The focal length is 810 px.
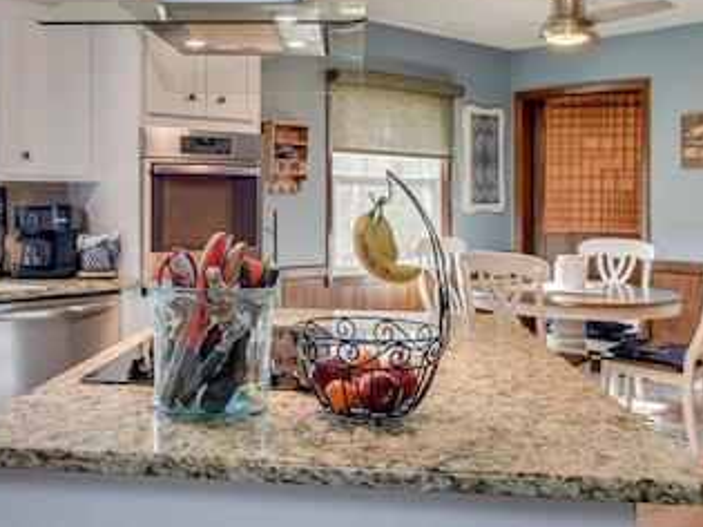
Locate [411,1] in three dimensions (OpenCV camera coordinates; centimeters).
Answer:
(34, -152, 463)

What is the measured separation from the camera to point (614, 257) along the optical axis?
5.41 m

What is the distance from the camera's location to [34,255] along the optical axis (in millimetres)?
3327

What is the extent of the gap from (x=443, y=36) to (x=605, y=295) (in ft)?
7.89

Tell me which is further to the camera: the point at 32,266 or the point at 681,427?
the point at 681,427

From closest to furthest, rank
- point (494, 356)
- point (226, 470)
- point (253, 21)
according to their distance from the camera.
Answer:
point (226, 470)
point (253, 21)
point (494, 356)

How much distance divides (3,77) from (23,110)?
158 mm

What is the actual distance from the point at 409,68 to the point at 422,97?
22cm

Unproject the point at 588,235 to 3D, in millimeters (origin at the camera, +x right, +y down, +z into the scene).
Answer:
(1736, -224, 6251)

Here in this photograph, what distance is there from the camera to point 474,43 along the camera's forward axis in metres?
5.93

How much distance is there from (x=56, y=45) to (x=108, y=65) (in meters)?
0.23

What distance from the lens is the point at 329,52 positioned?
69.3 inches

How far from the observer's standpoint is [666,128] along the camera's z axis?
18.4ft

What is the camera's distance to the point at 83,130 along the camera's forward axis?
3425mm

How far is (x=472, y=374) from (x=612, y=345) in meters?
3.03

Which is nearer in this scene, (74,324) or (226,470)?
(226,470)

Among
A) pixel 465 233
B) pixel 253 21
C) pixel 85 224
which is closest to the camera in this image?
pixel 253 21

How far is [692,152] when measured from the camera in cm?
546

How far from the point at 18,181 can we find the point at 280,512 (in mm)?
2663

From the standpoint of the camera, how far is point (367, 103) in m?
5.14

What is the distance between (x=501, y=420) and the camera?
135cm

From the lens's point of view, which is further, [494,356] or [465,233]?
[465,233]

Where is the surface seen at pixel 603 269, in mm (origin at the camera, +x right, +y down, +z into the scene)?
(1577, 20, 5359)
